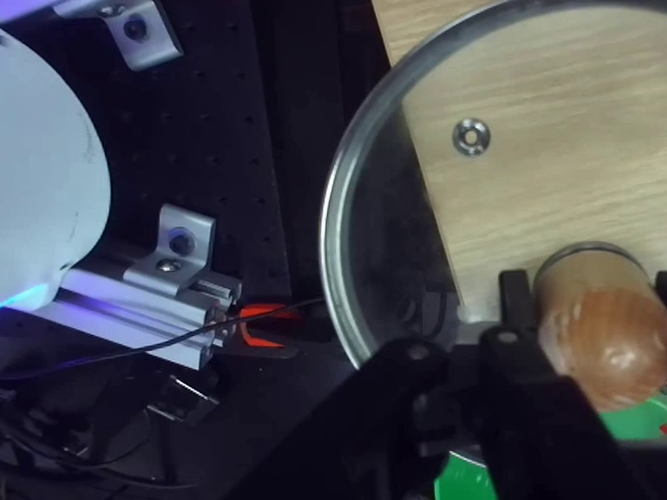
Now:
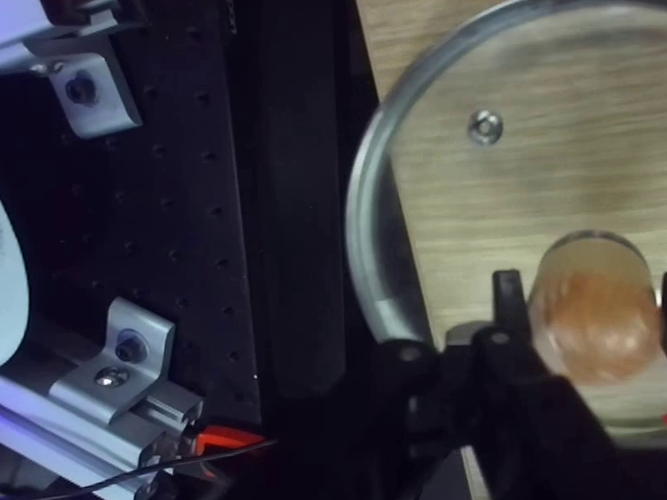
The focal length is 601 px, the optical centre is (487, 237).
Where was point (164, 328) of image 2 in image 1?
[207, 223]
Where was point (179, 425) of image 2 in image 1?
[225, 301]
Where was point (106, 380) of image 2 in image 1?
[165, 267]
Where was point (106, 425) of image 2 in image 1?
[174, 296]
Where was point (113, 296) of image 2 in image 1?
[161, 203]
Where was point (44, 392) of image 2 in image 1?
[119, 277]
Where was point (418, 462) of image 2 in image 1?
on the gripper
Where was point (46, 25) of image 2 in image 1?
out of view
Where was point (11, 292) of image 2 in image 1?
[99, 185]
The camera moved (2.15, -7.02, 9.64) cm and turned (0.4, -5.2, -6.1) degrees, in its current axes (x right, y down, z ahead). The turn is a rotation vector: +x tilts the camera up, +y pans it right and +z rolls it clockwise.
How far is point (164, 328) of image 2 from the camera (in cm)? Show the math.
In image 1: (207, 223)
Lens distortion: small
Without the rotation = (207, 223) rotated by (-0.4, 5.2, 6.1) degrees = (274, 202)
Parallax in y = 202 − 328 = -126 px
Pixels from centre = 202 − 237 = -35 px
Depth = (focal length × move down − pixels from centre × move ahead) ÷ parallax = (601 × (-7.02) − (-35) × 9.64) ÷ (-126) = (-4219.02 − (-337.4)) ÷ (-126) = -3881.62 ÷ (-126) = 30.8 cm
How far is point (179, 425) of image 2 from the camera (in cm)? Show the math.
In image 1: (225, 301)
Lens distortion: small
Without the rotation = (225, 301) rotated by (-0.4, 5.2, 6.1) degrees = (282, 279)
Parallax in y = 279 − 425 = -146 px
Pixels from centre = 279 − 237 = 42 px
Depth = (focal length × move down − pixels from centre × move ahead) ÷ parallax = (601 × (-7.02) − 42 × 9.64) ÷ (-146) = (-4219.02 − 404.88) ÷ (-146) = -4623.9 ÷ (-146) = 31.7 cm
